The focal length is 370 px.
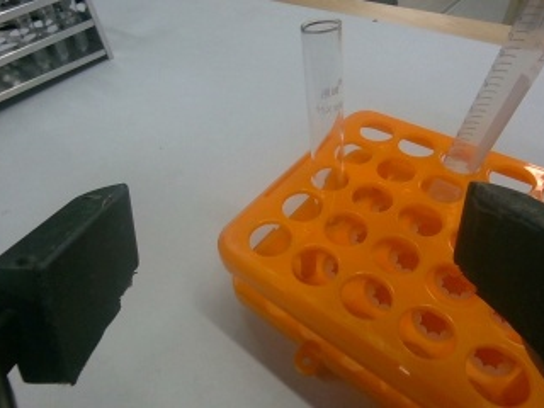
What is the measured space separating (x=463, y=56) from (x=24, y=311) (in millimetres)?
385

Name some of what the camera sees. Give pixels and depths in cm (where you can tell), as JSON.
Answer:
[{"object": "graduated tube", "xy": [507, 87], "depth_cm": 14.4}, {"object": "orange rack", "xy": [386, 281], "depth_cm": 13.6}, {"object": "bare glass tube", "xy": [322, 87]}]

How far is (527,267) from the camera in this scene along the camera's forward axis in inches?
2.81

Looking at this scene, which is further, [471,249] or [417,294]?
[417,294]

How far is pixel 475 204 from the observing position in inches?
3.26

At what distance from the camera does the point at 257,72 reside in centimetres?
35.0

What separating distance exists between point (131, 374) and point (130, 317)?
3.0 centimetres

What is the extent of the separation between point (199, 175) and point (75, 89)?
19.5 cm

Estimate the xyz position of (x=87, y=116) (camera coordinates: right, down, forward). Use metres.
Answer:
(-0.161, -0.077, 0.321)

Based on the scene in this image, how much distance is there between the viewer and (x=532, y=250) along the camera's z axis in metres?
0.070

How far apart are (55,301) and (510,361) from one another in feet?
0.415

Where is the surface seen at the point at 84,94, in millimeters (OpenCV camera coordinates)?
(-179, -104, 348)

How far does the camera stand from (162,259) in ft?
0.695

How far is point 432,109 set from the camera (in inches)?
11.37

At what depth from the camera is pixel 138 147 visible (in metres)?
0.285

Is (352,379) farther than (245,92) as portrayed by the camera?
No

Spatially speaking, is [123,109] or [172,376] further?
[123,109]

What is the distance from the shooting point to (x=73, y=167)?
0.275 metres
